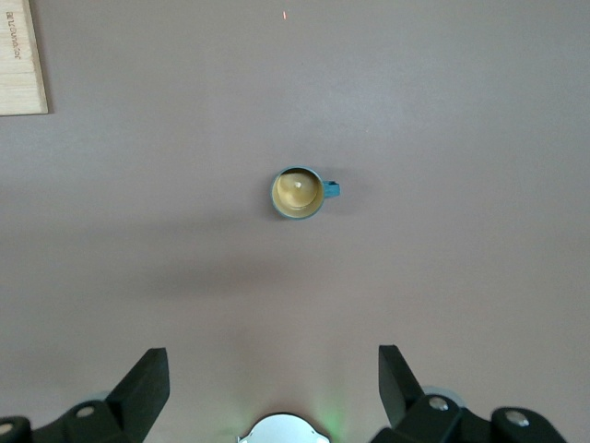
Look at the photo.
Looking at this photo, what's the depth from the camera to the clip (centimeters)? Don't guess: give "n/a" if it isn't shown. n/a
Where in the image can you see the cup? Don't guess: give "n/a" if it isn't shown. (298, 193)
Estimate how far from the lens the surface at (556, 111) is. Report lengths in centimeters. 59.0cm
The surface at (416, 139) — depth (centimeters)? 60.6cm
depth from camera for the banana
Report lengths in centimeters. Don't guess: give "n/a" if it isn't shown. n/a
